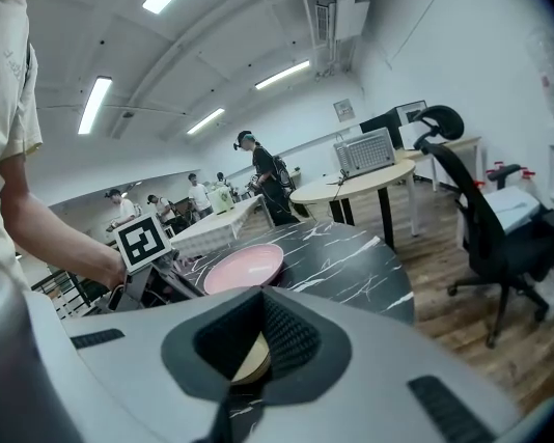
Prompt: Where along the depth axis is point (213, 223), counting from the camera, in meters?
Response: 1.291 meters

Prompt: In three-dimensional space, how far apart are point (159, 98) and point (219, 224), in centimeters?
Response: 352.4 centimeters

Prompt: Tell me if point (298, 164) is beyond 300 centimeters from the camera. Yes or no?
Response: yes

